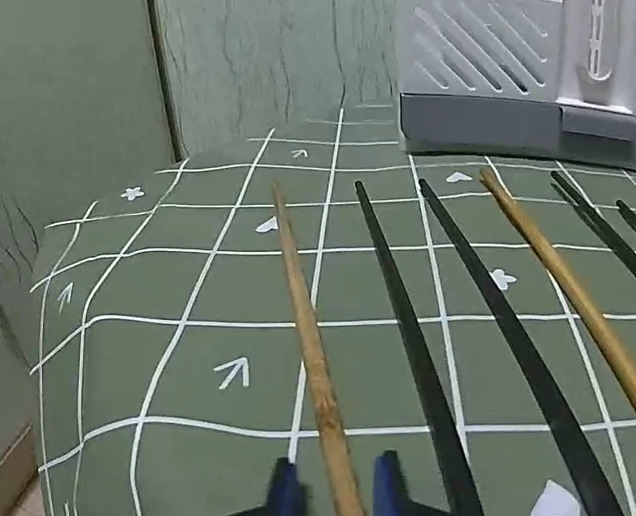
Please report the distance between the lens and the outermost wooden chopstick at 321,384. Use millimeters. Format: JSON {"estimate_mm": 155}
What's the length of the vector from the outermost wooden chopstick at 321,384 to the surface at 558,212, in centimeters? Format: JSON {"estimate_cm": 16.4}
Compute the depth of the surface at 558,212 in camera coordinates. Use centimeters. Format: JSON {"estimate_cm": 24.1}
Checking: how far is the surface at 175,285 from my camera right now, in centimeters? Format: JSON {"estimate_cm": 20.8}
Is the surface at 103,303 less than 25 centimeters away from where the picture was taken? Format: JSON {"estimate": true}
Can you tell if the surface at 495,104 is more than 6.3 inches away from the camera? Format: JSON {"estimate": true}
